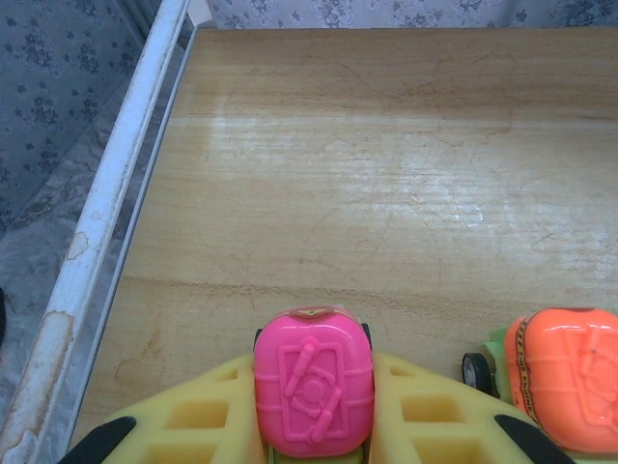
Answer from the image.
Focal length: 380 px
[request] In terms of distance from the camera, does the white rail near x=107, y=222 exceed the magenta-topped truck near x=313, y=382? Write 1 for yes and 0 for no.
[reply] 1
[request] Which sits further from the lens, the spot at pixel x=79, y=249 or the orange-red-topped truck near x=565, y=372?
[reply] spot at pixel x=79, y=249
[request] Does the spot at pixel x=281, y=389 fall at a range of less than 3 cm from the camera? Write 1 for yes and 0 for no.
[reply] 0
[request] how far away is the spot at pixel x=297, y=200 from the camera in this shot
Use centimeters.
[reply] 14
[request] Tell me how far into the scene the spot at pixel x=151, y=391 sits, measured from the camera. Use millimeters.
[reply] 119
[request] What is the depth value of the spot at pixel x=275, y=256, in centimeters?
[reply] 13
